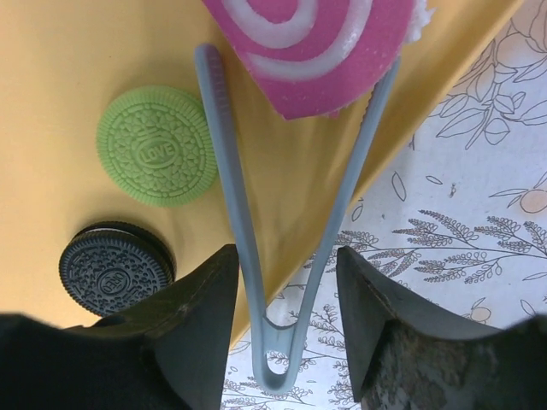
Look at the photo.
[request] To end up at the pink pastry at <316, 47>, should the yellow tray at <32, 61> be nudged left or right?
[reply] Right.
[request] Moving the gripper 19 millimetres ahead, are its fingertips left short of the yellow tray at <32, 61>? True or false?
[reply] True.
